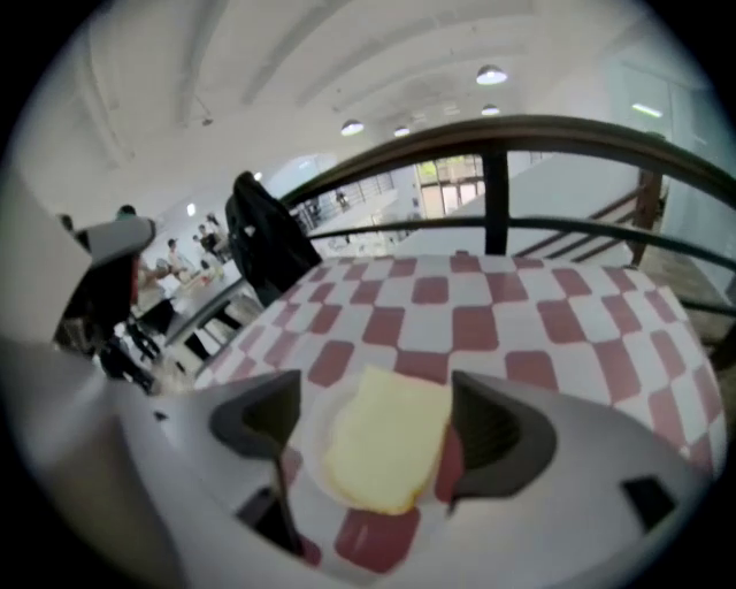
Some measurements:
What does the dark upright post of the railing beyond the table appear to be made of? Painted metal or wood
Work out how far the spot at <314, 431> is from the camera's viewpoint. 18.0 cm.
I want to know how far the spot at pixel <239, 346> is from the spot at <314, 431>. 32.4 cm.
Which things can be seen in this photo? A checkered table covering, a pale yellow slice-like item, gripper jaws, a dark railing, hanging lamps and people in the background are in view.
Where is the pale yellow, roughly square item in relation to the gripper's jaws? Between the two jaws
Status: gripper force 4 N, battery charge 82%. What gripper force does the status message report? 4 N
